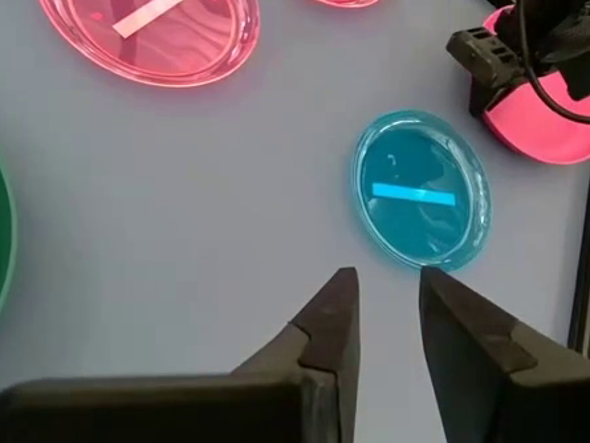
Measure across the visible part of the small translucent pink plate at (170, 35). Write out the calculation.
Real size: about 14.5 cm
Edge pixels: (62, 35), (257, 35)
Size in the image = 257 - 62 = 195 px
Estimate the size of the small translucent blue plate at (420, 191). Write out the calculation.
Real size: about 15.7 cm
Edge pixels: (374, 122), (467, 261)
Size in the image = sqrt((467 - 374)^2 + (261 - 122)^2) = 167 px
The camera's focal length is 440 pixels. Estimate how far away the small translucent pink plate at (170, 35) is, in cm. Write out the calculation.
Depth = focal length * real size / size in the image = 440 * 14.5 / 195 = 32.7 cm
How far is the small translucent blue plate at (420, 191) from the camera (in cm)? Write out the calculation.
Depth = focal length * real size / size in the image = 440 * 15.7 / 167 = 41.4 cm
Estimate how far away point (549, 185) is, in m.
0.51
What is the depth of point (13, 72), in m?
0.29
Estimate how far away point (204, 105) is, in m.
0.34
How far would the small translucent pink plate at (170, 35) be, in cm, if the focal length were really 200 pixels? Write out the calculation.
Depth = focal length * real size / size in the image = 200 * 14.5 / 195 = 14.9 cm
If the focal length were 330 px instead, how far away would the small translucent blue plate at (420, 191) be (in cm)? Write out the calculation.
Depth = focal length * real size / size in the image = 330 * 15.7 / 167 = 31.0 cm
